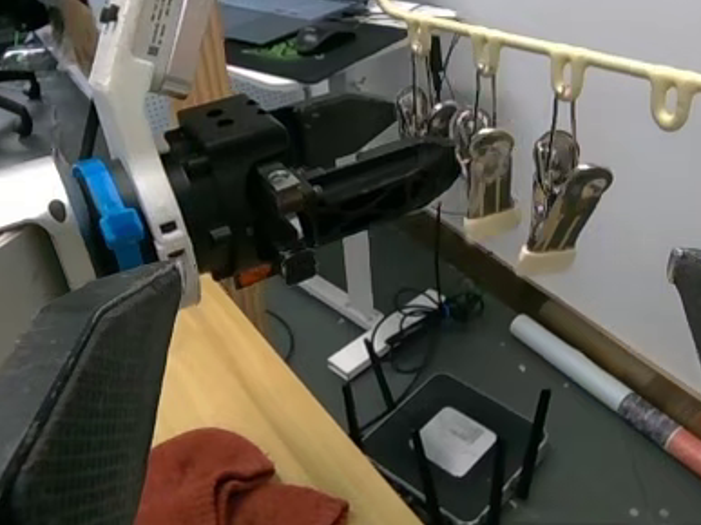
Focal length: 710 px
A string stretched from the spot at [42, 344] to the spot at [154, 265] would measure 1 inch.
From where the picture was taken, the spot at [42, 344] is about 3 inches away.
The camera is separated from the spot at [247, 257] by 10 inches.
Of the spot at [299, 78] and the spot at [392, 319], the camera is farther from the spot at [392, 319].
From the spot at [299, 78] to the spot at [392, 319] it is 22 inches.
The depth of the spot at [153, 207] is 9 inches.
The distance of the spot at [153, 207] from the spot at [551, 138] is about 5 inches.
